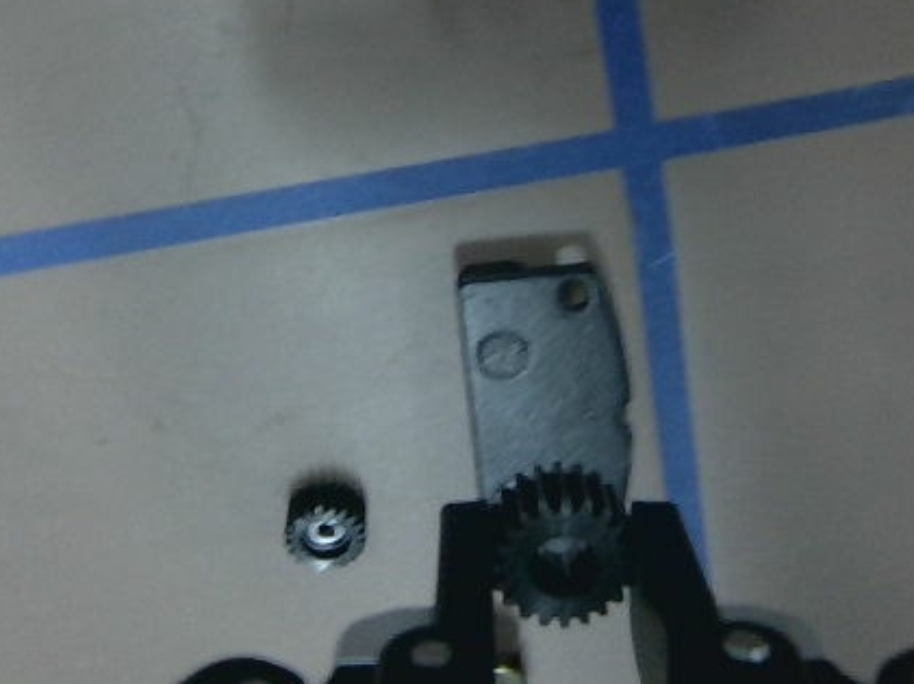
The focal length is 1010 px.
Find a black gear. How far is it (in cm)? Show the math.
Location: (559, 570)
Opposite edges: (562, 470), (562, 624)
Apparent size = 624 - 470 = 154 px
Real size: about 2.4 cm
Depth = focal length * real size / apparent size = 1010 * 2.4 / 154 = 15.7 cm
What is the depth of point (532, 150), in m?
0.240
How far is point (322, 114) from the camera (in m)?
0.232
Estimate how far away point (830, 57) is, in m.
0.237
